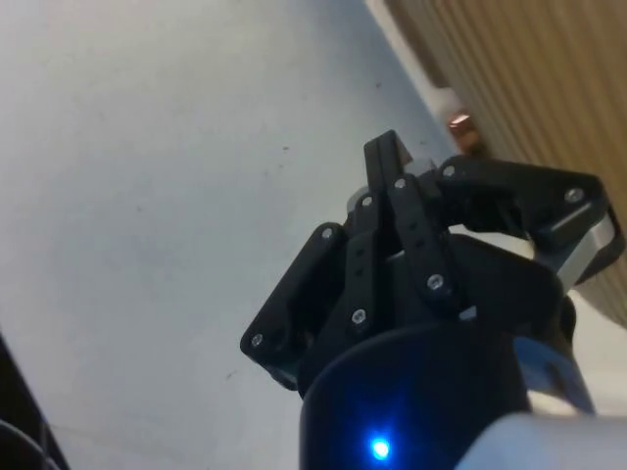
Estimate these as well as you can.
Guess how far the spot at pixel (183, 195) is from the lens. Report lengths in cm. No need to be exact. 51
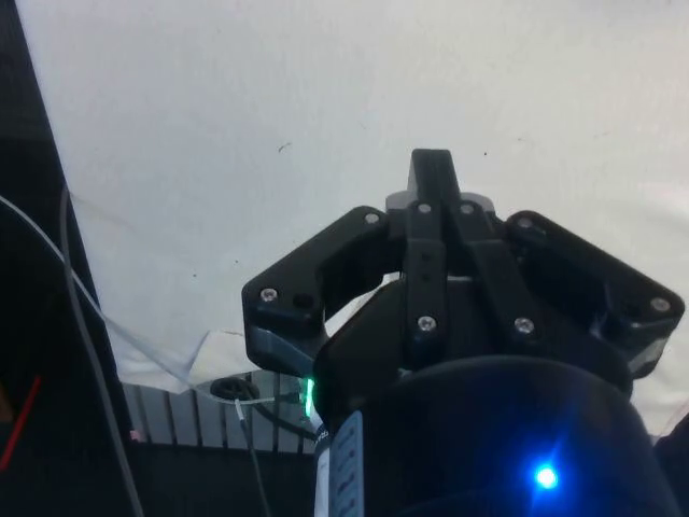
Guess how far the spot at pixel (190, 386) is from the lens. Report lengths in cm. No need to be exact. 93
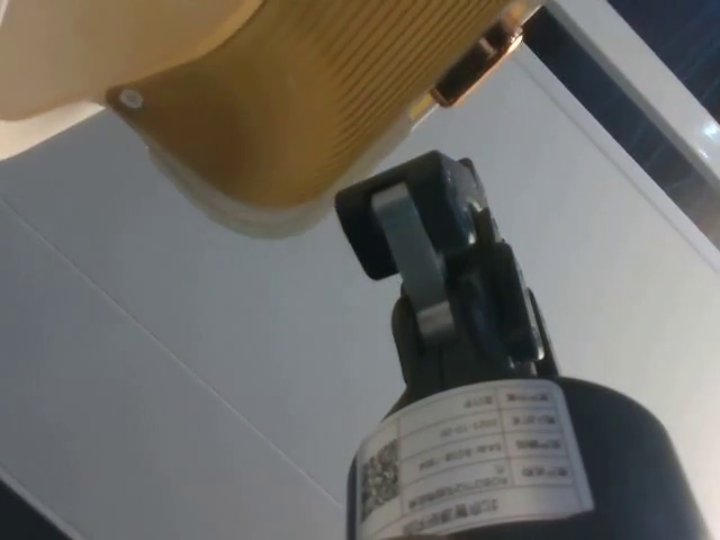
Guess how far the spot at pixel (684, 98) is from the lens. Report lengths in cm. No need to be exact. 184
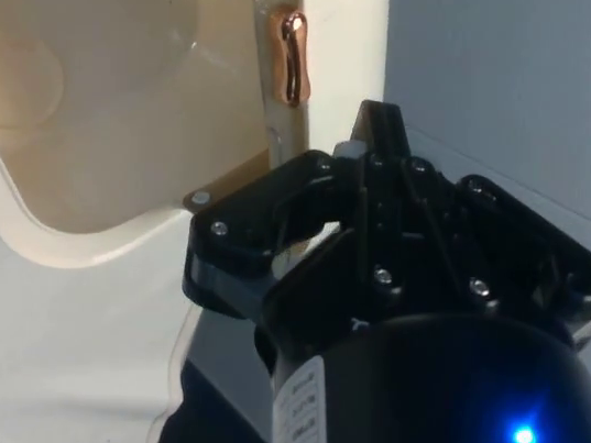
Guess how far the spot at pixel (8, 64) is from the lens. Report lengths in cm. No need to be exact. 47
